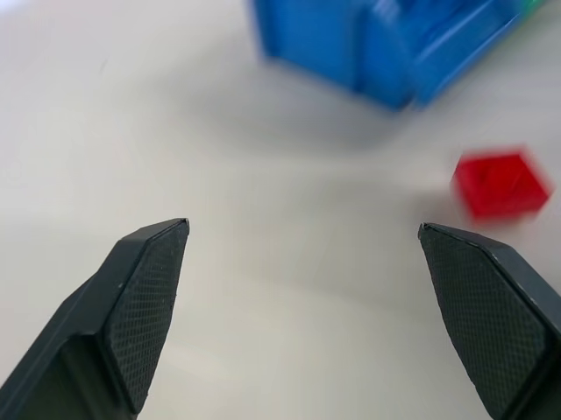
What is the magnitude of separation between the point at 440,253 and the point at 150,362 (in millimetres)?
76

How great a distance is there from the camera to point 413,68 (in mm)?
191

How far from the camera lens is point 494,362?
0.068 m

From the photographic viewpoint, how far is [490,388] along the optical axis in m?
0.069

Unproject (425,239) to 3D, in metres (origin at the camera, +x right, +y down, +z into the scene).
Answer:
(0.043, 0.008, 0.101)

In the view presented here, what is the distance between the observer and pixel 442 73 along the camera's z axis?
200 mm

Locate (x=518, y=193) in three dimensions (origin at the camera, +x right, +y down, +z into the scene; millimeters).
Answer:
(115, -8, 165)

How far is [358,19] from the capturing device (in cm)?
20.2

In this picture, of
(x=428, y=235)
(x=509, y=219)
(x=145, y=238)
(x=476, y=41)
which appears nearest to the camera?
(x=145, y=238)

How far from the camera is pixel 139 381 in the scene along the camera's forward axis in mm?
68

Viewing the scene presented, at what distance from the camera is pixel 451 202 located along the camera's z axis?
0.618ft

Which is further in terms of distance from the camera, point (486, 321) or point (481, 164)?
point (481, 164)

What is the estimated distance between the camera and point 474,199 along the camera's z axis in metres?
0.173

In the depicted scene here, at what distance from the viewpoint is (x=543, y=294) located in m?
0.062

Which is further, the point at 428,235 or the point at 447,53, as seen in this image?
the point at 447,53

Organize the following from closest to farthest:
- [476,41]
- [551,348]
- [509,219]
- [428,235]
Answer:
[551,348], [428,235], [509,219], [476,41]

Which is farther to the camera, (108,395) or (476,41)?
(476,41)

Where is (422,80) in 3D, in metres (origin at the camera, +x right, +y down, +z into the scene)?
(0.079, -0.073, 0.192)

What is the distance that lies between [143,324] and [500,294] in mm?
71

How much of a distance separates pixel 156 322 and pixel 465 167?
17.3 cm

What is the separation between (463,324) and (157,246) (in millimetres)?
72

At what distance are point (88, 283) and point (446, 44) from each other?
0.735 feet
